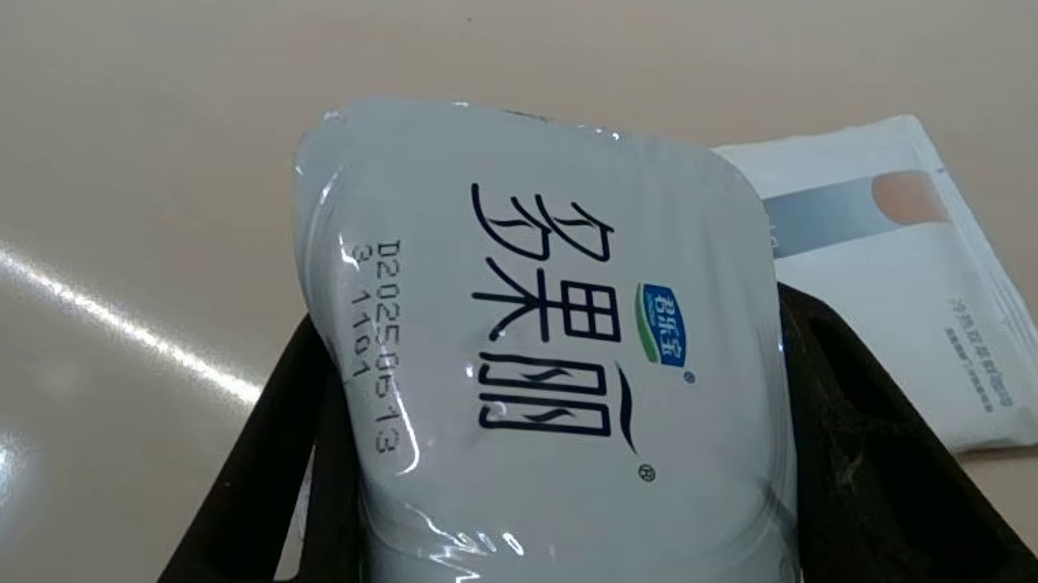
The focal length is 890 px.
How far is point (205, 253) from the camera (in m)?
0.212
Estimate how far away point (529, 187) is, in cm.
11.0
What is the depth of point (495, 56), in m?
0.252
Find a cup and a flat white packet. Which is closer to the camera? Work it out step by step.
Cup: at (548, 370), depth ~ 9.8 cm
Flat white packet: at (919, 290), depth ~ 22.2 cm
Comparison: 9.8 < 22.2
Closer to the camera: cup
